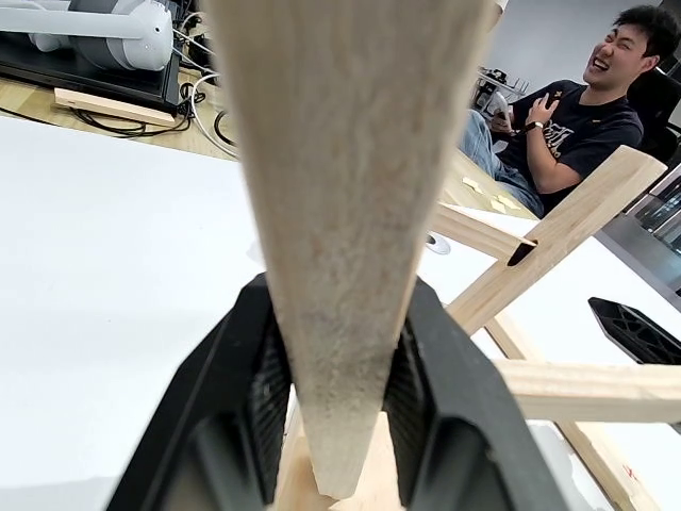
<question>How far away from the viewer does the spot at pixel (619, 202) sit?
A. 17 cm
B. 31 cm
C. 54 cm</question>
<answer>A.</answer>
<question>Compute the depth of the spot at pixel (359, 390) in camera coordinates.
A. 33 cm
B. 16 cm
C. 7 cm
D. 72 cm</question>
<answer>C.</answer>
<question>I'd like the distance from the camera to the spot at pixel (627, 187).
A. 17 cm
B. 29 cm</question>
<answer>A.</answer>
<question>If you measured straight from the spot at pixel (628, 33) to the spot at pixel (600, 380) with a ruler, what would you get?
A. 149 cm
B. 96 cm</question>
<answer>A.</answer>
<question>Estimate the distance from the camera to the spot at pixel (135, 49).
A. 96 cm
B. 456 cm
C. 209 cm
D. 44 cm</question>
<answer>D.</answer>
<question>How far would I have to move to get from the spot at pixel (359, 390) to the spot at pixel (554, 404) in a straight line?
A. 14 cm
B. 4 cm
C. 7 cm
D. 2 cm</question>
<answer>C.</answer>
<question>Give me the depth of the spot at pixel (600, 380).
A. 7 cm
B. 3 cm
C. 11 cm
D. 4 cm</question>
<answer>C.</answer>
